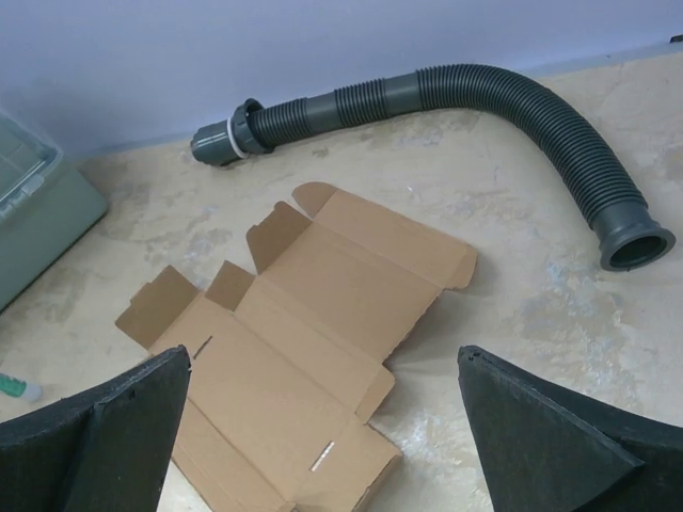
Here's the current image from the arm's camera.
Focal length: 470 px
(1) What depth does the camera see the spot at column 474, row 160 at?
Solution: 50.3 cm
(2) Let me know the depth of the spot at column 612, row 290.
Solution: 38.9 cm
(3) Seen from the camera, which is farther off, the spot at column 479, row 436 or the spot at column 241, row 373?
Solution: the spot at column 241, row 373
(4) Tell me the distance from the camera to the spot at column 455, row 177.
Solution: 49.8 cm
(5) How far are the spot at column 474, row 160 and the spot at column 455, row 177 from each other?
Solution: 2.9 cm
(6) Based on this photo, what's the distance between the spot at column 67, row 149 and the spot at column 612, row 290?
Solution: 84.5 cm
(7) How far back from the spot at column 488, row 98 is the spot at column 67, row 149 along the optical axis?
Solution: 29.0 cm
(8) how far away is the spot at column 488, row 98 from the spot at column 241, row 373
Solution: 39.1 cm
